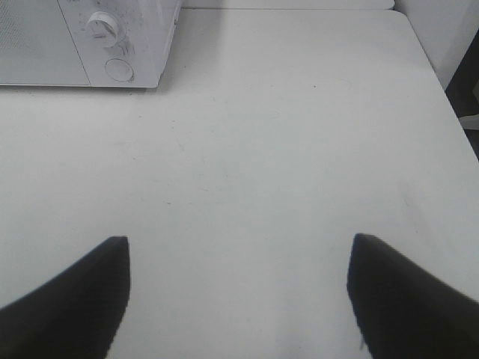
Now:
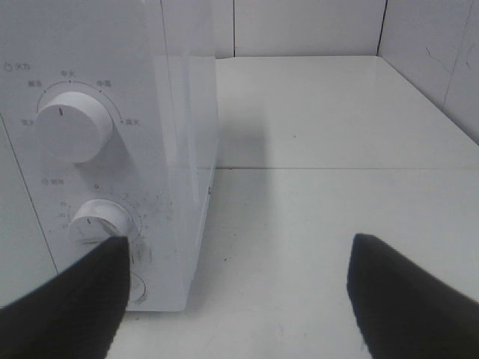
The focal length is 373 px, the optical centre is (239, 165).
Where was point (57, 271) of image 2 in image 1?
[79, 57]
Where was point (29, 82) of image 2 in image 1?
out of view
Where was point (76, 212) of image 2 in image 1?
[89, 19]
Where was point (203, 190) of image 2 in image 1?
[169, 19]
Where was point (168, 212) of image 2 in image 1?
[140, 21]
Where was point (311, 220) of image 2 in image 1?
[246, 44]
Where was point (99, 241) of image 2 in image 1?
[104, 36]
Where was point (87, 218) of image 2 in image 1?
[96, 21]
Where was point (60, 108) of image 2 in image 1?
out of view
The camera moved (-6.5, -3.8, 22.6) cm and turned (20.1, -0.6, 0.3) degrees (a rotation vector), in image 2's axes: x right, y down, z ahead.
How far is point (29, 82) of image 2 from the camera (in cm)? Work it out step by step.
Match in image 1: out of view, so can't triangulate
Estimated depth: about 20.8 cm
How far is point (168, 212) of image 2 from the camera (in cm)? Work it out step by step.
Match in image 1: (140, 21)
Lens distortion: small
Without the rotation = (140, 21) rotated by (-20.1, 0.6, -0.3) degrees = (150, 159)
Parallax in y = 159 - 212 = -53 px
Pixels from centre = 159 - 165 = -6 px
Depth = (focal length * move down - pixels from centre * move ahead) / parallax = (373 * (-3.8) - (-6) * 22.6) / (-53) = (-1417.4 - (-135.6)) / (-53) = -1281.8 / (-53) = 24.2 cm
